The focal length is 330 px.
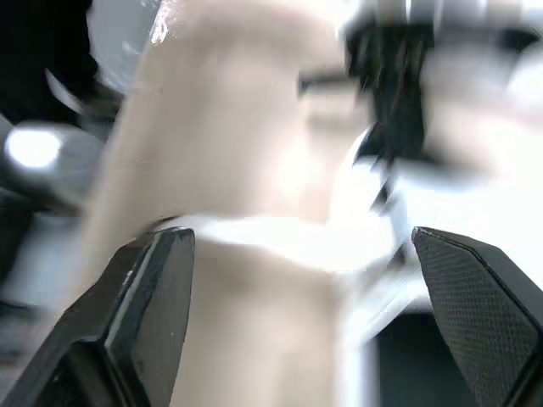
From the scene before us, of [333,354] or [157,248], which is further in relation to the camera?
[333,354]

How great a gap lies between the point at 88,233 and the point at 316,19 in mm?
266

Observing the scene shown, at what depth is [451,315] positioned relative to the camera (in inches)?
3.16

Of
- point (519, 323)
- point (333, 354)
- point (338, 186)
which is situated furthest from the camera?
point (338, 186)

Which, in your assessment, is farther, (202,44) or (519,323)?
(202,44)

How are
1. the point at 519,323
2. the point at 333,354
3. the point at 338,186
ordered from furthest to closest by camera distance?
1. the point at 338,186
2. the point at 333,354
3. the point at 519,323

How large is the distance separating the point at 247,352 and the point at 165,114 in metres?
0.157

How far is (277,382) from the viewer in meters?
0.158

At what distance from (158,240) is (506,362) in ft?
0.248

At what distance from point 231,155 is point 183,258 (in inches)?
5.47

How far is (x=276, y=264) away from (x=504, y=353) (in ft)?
0.429

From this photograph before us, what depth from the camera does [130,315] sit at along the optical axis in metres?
0.057

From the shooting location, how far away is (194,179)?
0.201 metres

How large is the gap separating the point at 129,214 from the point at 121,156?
0.042 metres

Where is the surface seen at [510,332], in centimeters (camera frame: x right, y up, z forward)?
(4.5, -2.4, 6.1)

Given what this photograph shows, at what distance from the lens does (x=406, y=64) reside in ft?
0.624

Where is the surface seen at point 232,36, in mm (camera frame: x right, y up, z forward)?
(-32, 140, 271)

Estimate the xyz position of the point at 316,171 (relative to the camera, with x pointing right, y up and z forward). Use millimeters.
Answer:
(30, 23, 223)

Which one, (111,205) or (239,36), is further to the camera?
(239,36)

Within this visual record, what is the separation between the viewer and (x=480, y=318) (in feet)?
0.227

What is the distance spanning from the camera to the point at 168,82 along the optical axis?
23.4 cm

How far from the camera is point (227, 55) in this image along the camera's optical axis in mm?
259

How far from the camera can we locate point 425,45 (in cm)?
18.4
